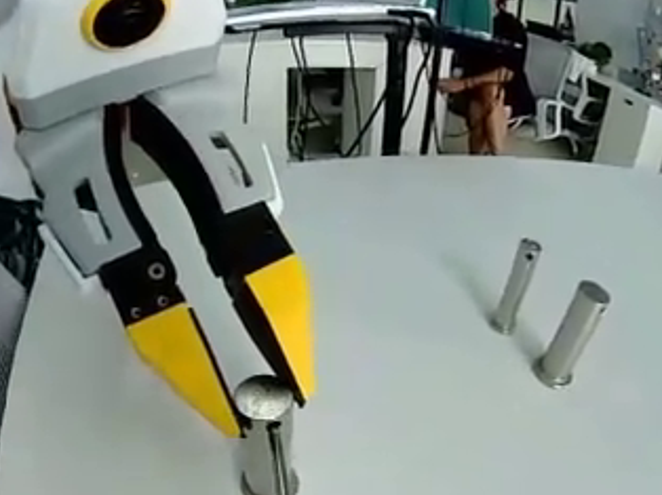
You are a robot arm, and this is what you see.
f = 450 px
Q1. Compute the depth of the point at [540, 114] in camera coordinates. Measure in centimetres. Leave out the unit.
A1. 211.5

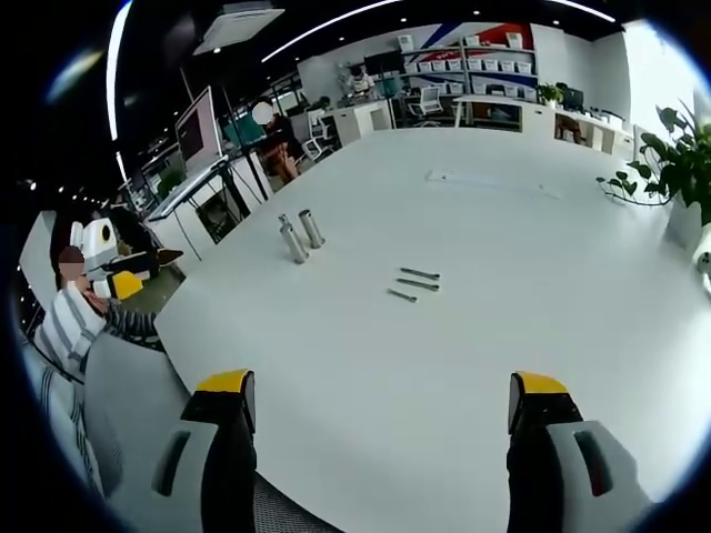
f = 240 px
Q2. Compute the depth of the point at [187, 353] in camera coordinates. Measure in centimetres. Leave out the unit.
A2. 27.5

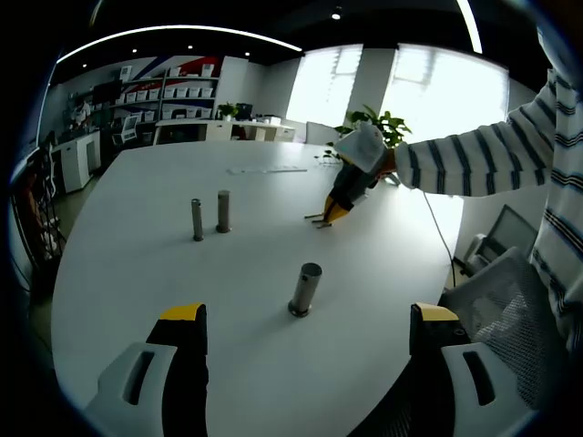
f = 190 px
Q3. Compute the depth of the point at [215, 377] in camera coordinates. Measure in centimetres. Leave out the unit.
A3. 11.3

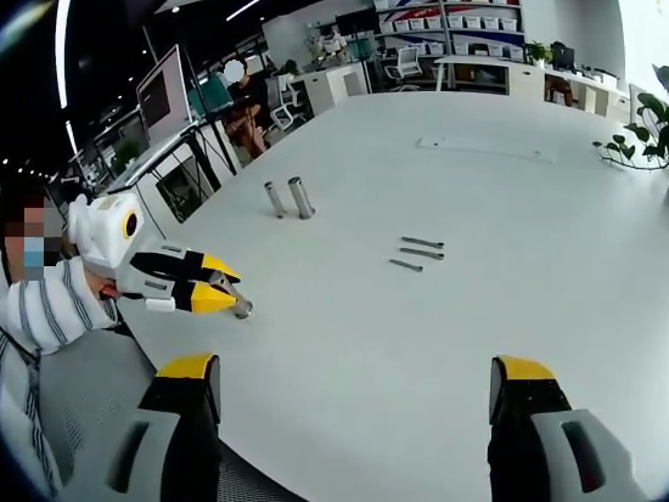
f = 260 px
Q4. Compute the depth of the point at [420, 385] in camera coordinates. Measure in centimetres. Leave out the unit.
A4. 18.3

